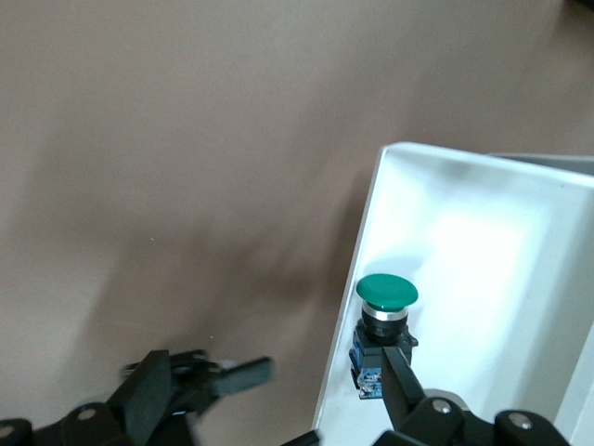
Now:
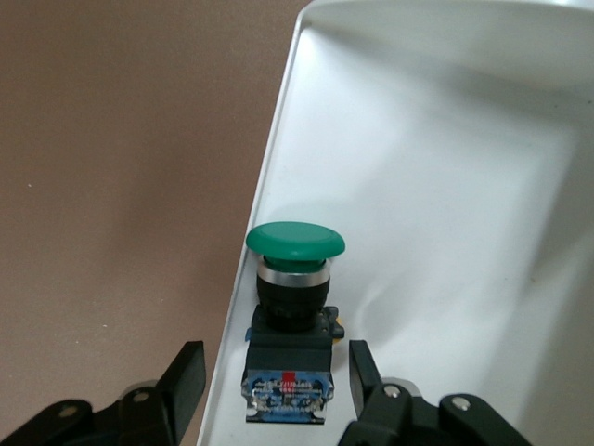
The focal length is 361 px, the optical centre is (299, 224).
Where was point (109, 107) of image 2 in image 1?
[212, 179]
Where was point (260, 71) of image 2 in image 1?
[325, 146]
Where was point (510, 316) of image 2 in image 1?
[514, 320]
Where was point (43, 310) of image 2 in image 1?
[167, 330]
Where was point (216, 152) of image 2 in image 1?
[294, 207]
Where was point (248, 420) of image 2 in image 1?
[360, 397]
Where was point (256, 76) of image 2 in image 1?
[323, 151]
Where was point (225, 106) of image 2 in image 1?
[300, 173]
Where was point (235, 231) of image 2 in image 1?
[309, 263]
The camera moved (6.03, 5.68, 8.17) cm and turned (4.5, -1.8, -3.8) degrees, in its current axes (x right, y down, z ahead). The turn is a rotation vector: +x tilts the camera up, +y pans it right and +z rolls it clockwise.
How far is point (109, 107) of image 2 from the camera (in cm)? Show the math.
Match in image 1: (212, 179)
Lens distortion: small
With the camera's turn undone = (212, 179) rotated by (-4.5, 1.8, 3.8) degrees = (227, 203)
Shift in x = 227 - 109 = 118 px
Pixels from centre = 227 - 299 = -72 px
Depth = (focal length × move right - pixels from centre × move ahead) / shift = (361 × 6.03 - (-72) × 8.17) / 118 = (2176.83 - (-588.24)) / 118 = 2765.07 / 118 = 23.4 cm
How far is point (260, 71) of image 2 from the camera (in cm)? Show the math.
Match in image 1: (325, 146)
Lens distortion: small
With the camera's turn undone = (325, 146) rotated by (-4.5, 1.8, 3.8) degrees = (340, 177)
Shift in y = 177 - 71 = 106 px
Pixels from centre = 177 - 224 = -47 px
Depth = (focal length × move down - pixels from centre × move ahead) / shift = (361 × 5.68 - (-47) × 8.17) / 106 = (2050.48 - (-383.99)) / 106 = 2434.47 / 106 = 23.0 cm
